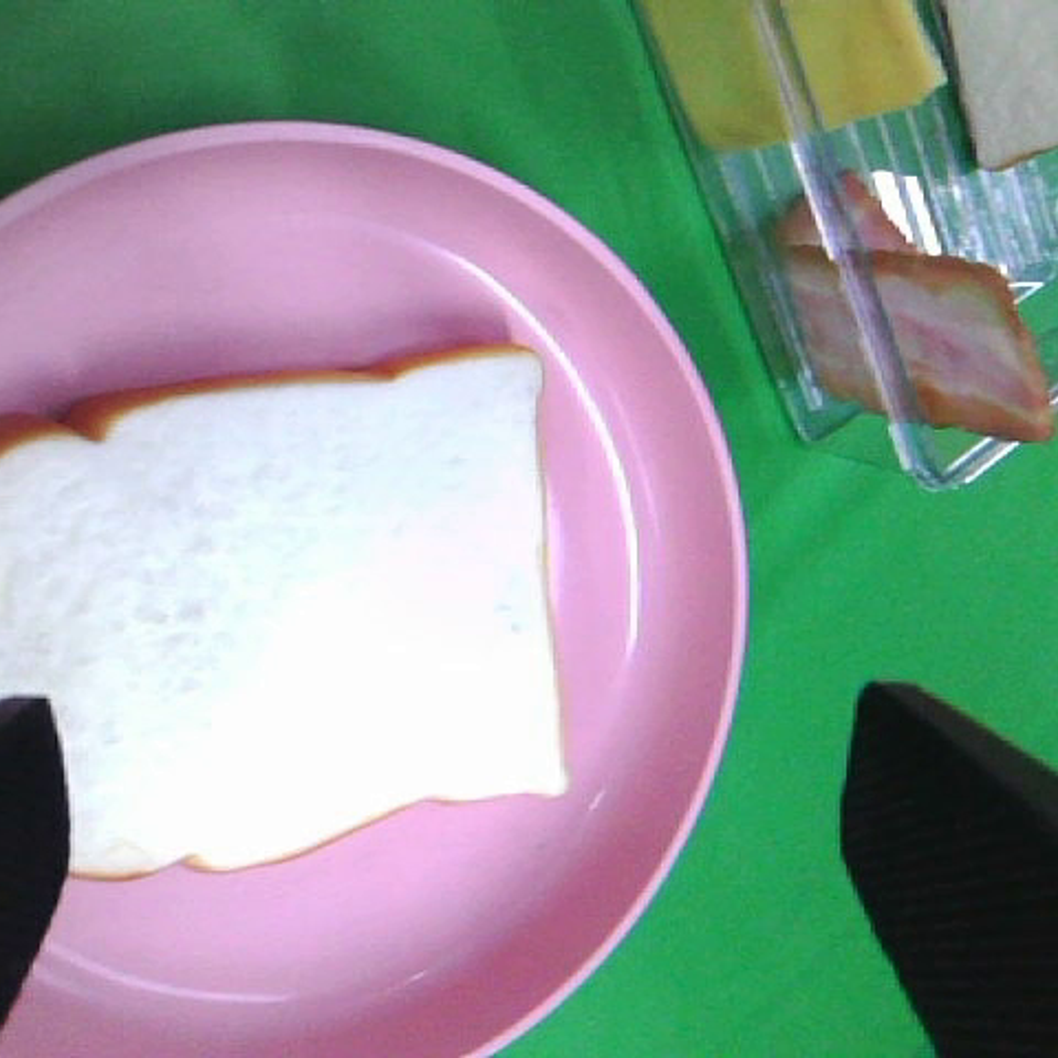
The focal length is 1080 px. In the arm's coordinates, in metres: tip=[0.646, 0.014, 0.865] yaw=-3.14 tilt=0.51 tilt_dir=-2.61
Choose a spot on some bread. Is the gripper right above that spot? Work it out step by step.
Bread: at (265, 589)
Spot straight below the gripper: (211, 579)
Gap right in the picture ≈ 0.011 m
Gap up in the picture ≈ -0.002 m
Picture right, in the arm's axes = (cos(yaw), sin(yaw)) = (cos(-3.14), sin(-3.14)) = (-1.000, -0.002)
Picture up, in the arm's axes = (-sin(yaw), cos(yaw)) = (0.002, -1.000)
Move = gap right × picture right + gap up × picture up = 0.011 × (-1.000, -0.002) + (-0.002) × (0.002, -1.000) = (-0.011, 0.002) m
Target = tip + move = (0.646, 0.014) + (-0.011, 0.002) = (0.635, 0.016) m
Length of the move = √((-0.011)² + 0.002²) = 0.011 m
Lined up (within 0.02 m)? 0.011 < 0.02, so yes
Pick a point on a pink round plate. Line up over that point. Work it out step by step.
Pink round plate: at (234, 247)
Spot straight below the gripper: (211, 579)
Gap right in the picture ≈ 0.009 m
Gap up in the picture ≈ 0.066 m
Picture right, in the arm's axes = (cos(yaw), sin(yaw)) = (cos(-3.14), sin(-3.14)) = (-1.000, -0.002)
Picture up, in the arm's axes = (-sin(yaw), cos(yaw)) = (0.002, -1.000)
Move = gap right × picture right + gap up × picture up = 0.009 × (-1.000, -0.002) + 0.066 × (0.002, -1.000) = (-0.009, -0.066) m
Target = tip + move = (0.646, 0.014) + (-0.009, -0.066) = (0.637, -0.052) m
Length of the move = √((-0.009)² + (-0.066)²) = 0.067 m
Lined up to begin with (within 0.02 m)? 0.067 ≥ 0.02, so no
